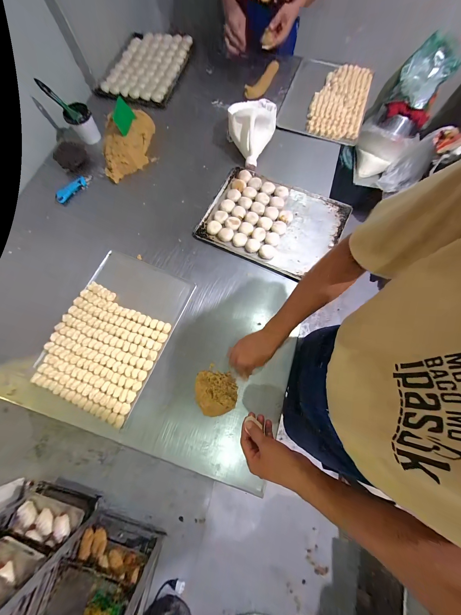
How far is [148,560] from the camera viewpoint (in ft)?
3.648

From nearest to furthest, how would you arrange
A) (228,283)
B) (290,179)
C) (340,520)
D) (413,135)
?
(340,520) → (228,283) → (290,179) → (413,135)

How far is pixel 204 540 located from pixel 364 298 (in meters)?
1.617

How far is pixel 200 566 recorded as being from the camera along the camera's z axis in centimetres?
119.7

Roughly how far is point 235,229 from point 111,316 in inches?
19.81

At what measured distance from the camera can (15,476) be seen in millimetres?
1368

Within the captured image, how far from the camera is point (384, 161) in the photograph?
1.390 metres

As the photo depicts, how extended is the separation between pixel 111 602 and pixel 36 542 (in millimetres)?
504

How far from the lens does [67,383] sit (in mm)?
608

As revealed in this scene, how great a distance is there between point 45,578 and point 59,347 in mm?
1073

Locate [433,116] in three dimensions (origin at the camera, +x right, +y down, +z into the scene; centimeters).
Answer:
(119.3, -112.3, 123.2)

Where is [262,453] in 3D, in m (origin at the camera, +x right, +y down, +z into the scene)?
(0.058, 0.268, 0.385)

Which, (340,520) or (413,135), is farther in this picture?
(413,135)

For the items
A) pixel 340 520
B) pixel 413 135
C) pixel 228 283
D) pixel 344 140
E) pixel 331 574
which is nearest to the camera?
pixel 340 520

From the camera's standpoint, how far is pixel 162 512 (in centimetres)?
124.7

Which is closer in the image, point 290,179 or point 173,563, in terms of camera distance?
point 290,179

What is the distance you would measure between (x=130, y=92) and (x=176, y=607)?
2621 millimetres

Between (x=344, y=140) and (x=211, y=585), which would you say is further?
(x=211, y=585)

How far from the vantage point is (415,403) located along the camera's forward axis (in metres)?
0.248

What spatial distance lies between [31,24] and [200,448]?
1694mm

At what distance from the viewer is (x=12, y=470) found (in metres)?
1.375

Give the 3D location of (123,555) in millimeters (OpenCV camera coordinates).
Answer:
(-559, 1298, 1095)

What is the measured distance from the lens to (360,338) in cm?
36.3
